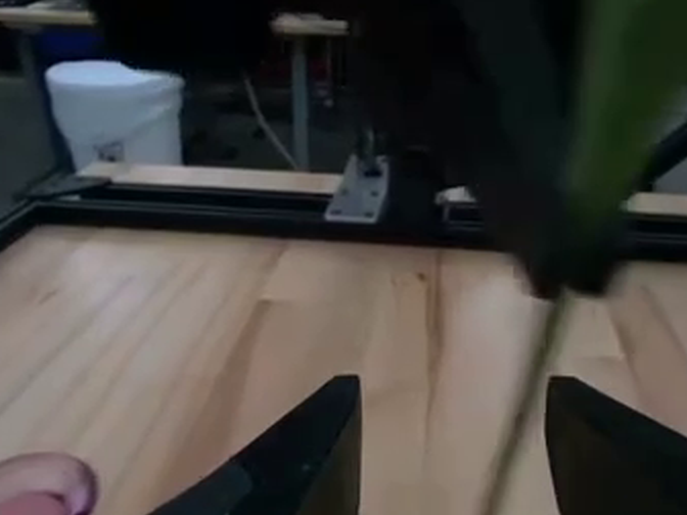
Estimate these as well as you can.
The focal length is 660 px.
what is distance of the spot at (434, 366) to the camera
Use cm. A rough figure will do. 45 cm
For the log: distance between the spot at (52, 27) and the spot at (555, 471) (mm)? 2983 mm
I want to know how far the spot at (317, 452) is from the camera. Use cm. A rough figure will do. 8 cm
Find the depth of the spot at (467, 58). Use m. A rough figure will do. 0.11 m
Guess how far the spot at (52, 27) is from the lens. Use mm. 2697 mm
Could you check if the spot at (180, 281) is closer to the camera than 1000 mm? yep
